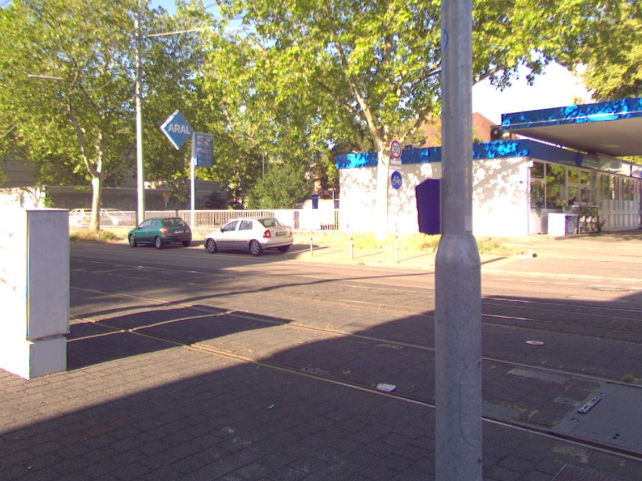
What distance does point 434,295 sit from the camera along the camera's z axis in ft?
30.7

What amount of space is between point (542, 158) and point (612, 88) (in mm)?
30749

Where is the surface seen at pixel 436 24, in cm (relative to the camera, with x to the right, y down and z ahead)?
(39, -71, 188)

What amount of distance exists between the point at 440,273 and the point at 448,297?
18.5 feet

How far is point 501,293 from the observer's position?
977 centimetres

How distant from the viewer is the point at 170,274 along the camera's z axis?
1274 centimetres

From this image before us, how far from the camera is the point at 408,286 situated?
35.1 ft

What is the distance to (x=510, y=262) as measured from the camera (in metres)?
16.9

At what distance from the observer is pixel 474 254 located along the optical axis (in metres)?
18.7

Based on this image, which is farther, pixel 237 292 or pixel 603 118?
pixel 603 118

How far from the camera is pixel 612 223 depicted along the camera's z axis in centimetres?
3336

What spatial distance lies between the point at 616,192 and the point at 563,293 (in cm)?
2793

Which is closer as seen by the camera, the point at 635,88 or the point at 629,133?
the point at 629,133

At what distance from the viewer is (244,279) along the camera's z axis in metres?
12.0

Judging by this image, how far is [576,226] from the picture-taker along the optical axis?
80.4 feet

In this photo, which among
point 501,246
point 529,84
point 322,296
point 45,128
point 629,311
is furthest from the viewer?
point 45,128

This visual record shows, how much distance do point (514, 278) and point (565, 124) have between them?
10871 millimetres

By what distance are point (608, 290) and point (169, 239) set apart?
62.7ft

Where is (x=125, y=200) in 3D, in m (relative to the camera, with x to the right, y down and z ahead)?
(-17.46, -3.49, 49.83)

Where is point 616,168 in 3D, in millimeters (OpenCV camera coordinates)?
(17342, -4125, 33475)

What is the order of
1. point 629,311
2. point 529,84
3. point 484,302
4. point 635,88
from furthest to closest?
point 635,88 → point 529,84 → point 484,302 → point 629,311

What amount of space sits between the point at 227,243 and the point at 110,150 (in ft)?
62.2
